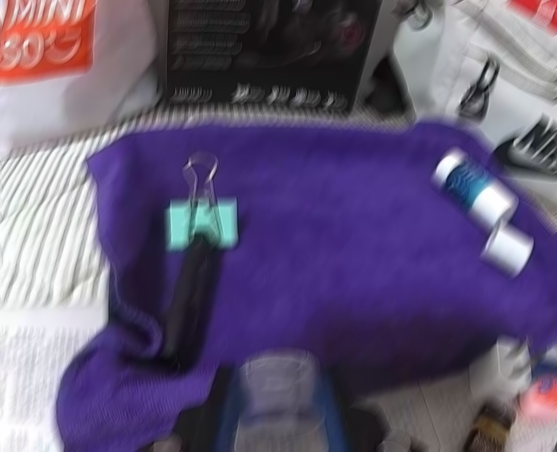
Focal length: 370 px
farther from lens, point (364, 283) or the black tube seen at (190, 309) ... Point (364, 283).
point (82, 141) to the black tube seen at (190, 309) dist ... 24 cm.
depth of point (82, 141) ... 31 cm.
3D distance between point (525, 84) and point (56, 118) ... 45 cm.
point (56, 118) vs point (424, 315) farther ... Point (56, 118).
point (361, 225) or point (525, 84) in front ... Point (361, 225).
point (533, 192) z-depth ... 36 cm.
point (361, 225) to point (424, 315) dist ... 8 cm.
